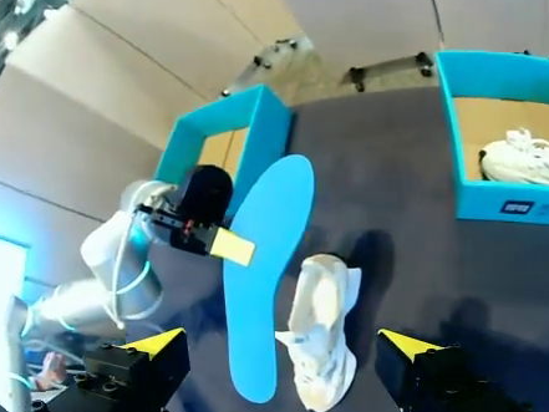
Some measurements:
**For this photo, is the spot at 69,245 or the spot at 436,364 closer to the camera?**
the spot at 436,364

**How far is the spot at 118,56 from where the picture was taken (millimeters)?**
1482 mm

**closer to camera: the spot at 212,347 or the spot at 360,345?**
the spot at 360,345

**What distance is the spot at 416,326 from the camera at (millimeters)?**
363 mm

**The spot at 212,347 is how far from the spot at 360,345 (millimeters)?**
378 mm

